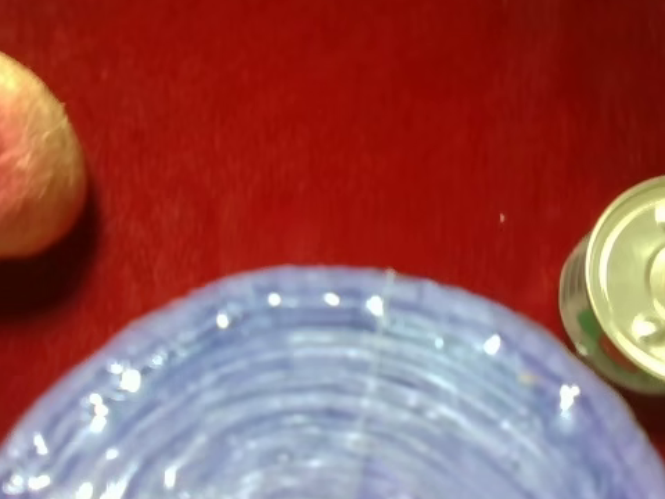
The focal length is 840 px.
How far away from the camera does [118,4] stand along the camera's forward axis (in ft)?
1.017

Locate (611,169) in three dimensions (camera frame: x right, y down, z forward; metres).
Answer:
(0.098, -0.028, 0.303)

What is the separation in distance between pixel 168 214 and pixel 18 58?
0.080 meters

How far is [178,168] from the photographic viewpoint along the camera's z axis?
11.57 inches

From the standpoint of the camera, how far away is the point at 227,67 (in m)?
0.305

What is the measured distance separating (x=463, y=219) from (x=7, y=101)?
15.2 cm

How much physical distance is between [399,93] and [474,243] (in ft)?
0.199

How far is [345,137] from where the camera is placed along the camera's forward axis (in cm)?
30.0

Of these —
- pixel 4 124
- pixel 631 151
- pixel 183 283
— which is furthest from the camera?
pixel 631 151

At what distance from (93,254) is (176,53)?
80 millimetres

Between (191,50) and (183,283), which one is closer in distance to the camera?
(183,283)

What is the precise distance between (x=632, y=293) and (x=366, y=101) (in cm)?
11.2

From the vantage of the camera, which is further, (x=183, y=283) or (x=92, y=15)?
(x=92, y=15)

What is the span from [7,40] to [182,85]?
6.5 cm

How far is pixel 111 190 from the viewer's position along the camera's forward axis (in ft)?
0.953

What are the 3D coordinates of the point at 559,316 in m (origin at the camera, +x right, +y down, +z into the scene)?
(0.076, 0.023, 0.287)

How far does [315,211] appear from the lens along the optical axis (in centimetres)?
29.3

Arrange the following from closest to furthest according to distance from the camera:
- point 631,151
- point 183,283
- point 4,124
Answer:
point 4,124 → point 183,283 → point 631,151

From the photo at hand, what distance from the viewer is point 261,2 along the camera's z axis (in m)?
0.313

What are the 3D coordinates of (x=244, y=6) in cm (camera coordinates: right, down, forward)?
(-3.2, -8.9, 31.2)

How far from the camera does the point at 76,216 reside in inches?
10.69

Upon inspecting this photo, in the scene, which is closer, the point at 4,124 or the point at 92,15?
the point at 4,124

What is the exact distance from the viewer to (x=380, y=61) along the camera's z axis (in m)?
0.309
